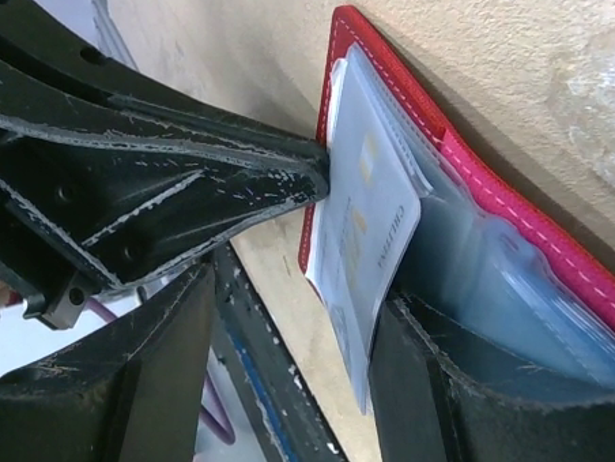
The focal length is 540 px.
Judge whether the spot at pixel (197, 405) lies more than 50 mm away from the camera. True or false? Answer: True.
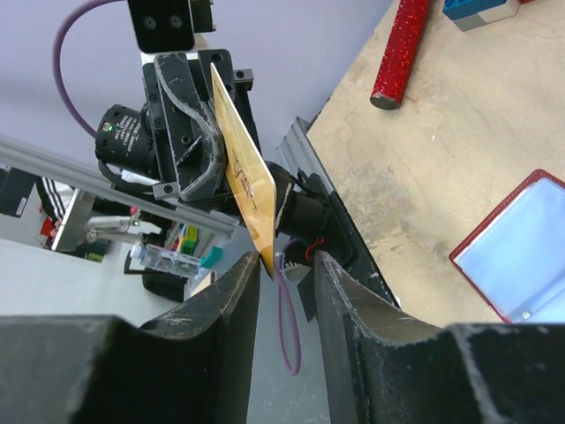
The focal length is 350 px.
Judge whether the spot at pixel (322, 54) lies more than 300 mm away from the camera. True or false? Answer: True.
